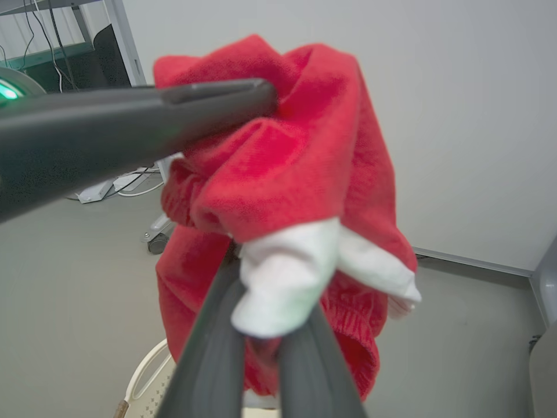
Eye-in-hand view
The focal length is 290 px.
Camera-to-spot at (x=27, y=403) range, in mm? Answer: 518
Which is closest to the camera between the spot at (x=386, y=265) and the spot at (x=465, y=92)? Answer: spot at (x=386, y=265)
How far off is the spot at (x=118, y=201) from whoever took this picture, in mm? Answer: 1102
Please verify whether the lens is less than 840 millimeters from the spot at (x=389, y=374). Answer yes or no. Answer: Yes
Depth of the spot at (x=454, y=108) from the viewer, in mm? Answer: 489
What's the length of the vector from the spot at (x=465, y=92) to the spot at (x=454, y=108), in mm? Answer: 29
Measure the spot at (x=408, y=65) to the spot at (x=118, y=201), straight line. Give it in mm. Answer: 1084
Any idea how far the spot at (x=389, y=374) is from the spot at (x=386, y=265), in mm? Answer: 555
